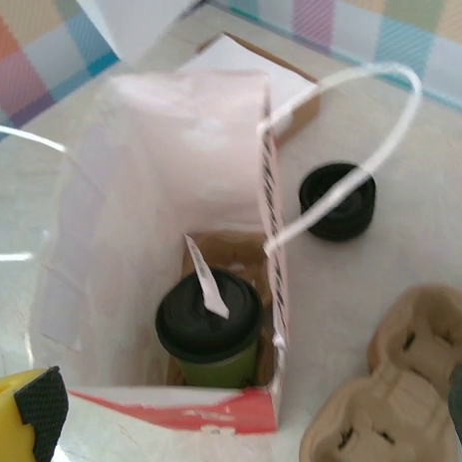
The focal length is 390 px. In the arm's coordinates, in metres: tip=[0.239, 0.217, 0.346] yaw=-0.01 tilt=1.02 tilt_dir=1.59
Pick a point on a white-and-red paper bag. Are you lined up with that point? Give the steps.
White-and-red paper bag: pixel (127, 199)
Where the gripper would land if lowered straight down: (277, 461)
Error right in the image ≈ -0.110 m
Error up in the image ≈ 0.175 m
Image right, in the arm's axes = (cos(yaw), sin(yaw)) = (cos(-0.01), sin(-0.01)) = (1.000, -0.010)
Image up, in the arm's axes = (-sin(yaw), cos(yaw)) = (0.010, 1.000)
Move = error right × image right + error up × image up = -0.110 × (1.000, -0.010) + 0.175 × (0.010, 1.000) = (-0.108, 0.176) m
Goal = tip + move = (0.239, 0.217) + (-0.108, 0.176) = (0.131, 0.393) m
Length of the move = √((-0.108)² + 0.176²) = 0.206 m
Lined up (within 0.02 m)? 0.206 ≥ 0.02, so no
